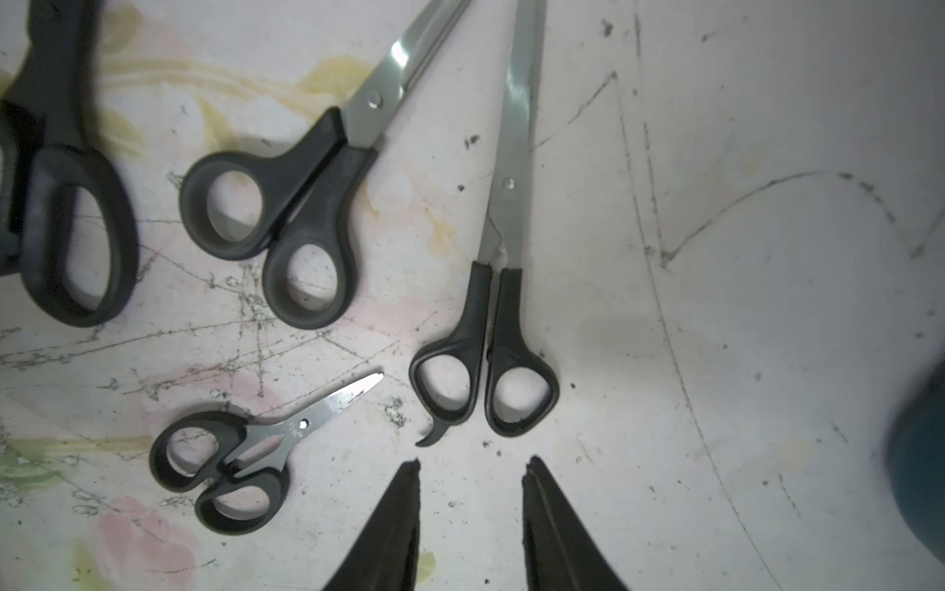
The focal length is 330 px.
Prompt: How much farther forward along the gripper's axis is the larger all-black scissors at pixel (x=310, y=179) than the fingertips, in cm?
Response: Around 4.6 cm forward.

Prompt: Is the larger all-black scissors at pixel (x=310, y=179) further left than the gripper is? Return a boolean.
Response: True

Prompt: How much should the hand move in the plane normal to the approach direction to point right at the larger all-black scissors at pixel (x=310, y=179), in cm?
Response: Go 5.1 cm left and 7.0 cm up.

